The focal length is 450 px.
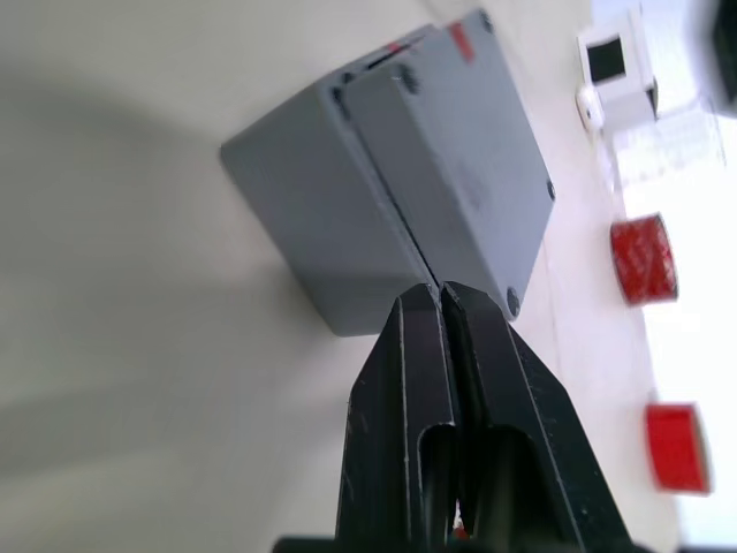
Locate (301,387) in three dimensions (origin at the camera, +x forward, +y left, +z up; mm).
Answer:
(121, 18, -31)

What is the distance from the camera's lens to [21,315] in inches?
3.05

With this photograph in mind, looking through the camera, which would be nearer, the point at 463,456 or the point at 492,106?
the point at 463,456

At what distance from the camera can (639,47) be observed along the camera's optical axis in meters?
0.533

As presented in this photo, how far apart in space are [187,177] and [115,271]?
0.092 feet

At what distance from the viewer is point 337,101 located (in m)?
0.095

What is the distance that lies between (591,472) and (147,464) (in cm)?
8.1

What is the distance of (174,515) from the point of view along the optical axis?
0.091 meters

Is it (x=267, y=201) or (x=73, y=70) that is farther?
(x=267, y=201)

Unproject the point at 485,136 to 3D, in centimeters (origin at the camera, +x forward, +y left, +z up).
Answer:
(12.0, -3.1, 3.6)

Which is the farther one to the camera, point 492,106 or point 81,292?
point 492,106

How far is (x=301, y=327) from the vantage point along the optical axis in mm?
124

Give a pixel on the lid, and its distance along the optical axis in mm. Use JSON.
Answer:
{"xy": [460, 160], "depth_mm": 104}

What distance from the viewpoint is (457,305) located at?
0.274 feet

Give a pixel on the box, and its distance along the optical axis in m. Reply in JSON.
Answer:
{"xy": [304, 219], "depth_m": 0.111}

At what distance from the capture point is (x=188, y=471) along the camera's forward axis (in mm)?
95

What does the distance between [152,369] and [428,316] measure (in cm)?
5.9

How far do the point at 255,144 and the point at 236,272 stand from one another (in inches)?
1.23

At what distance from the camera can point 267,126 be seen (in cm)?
10.1
